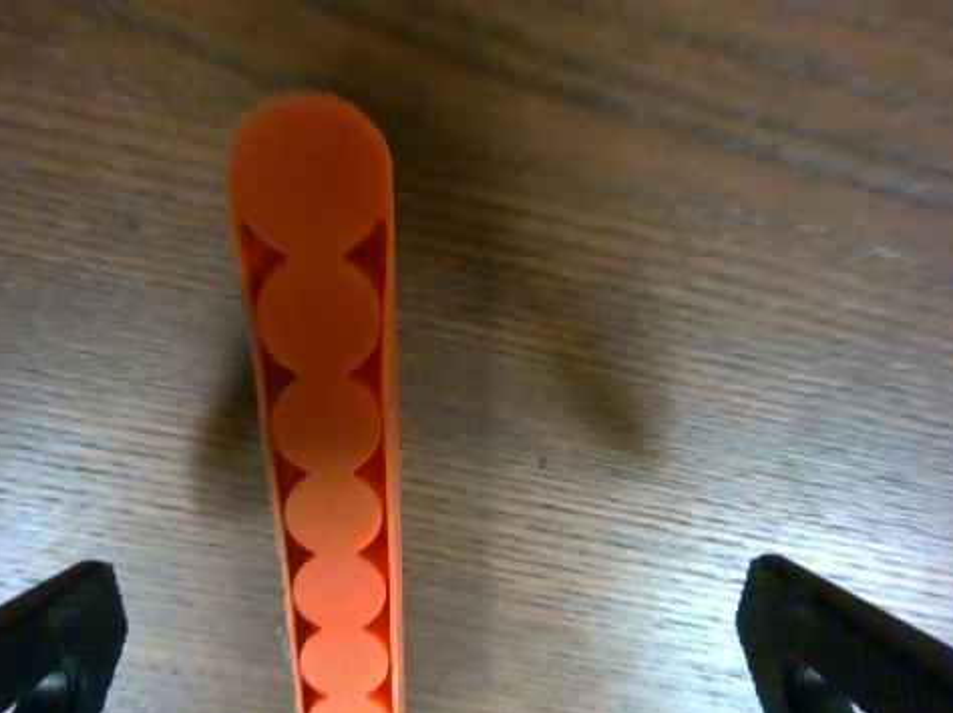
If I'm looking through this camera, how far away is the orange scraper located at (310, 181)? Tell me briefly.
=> Looks like 7.0 centimeters.
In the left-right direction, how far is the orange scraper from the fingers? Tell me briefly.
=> About 1.3 centimeters to the left, I think.
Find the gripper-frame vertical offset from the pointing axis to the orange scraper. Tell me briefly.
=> About 5.9 centimeters up.
